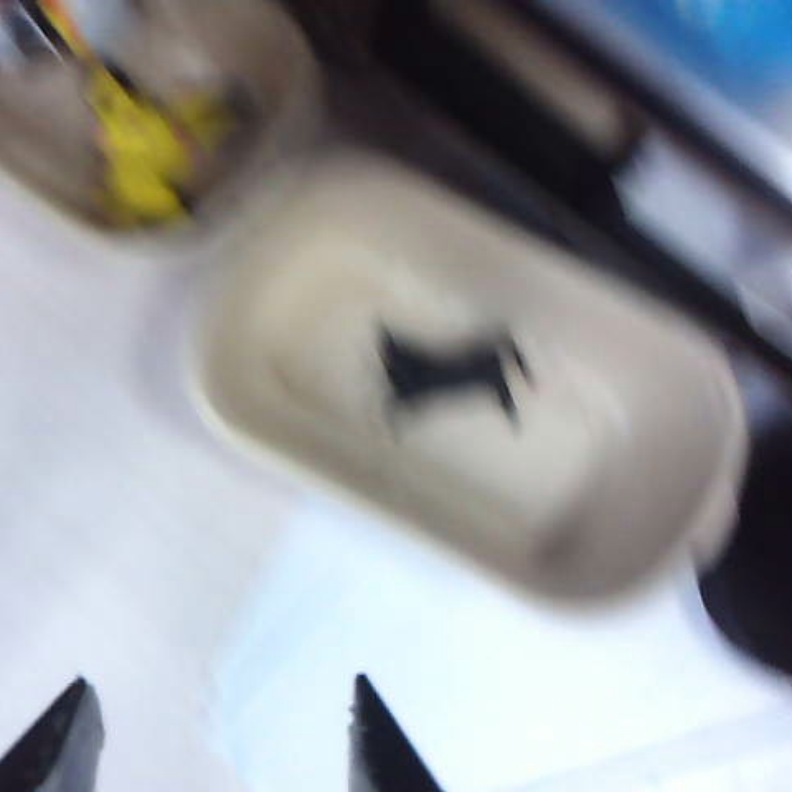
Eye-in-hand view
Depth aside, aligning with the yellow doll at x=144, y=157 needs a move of five centimetres left and one centimetre up.
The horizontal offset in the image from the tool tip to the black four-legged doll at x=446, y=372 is six centimetres right.
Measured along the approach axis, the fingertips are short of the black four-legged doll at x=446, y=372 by nineteen centimetres.
